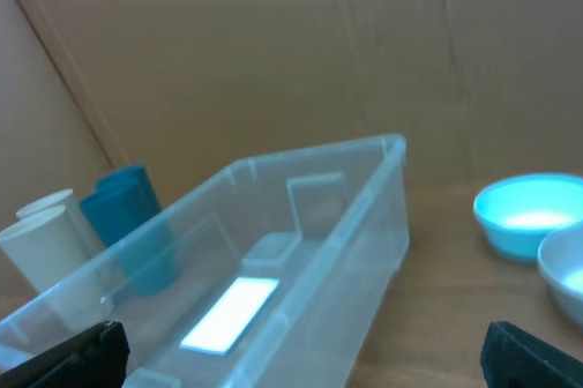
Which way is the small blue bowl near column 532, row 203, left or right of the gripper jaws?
Right.
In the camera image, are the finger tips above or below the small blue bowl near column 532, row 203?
Below.
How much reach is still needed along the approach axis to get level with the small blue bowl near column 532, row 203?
33.6cm.
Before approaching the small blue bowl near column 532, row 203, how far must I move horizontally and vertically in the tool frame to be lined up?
Right: 27.5cm, down: 11.1cm.
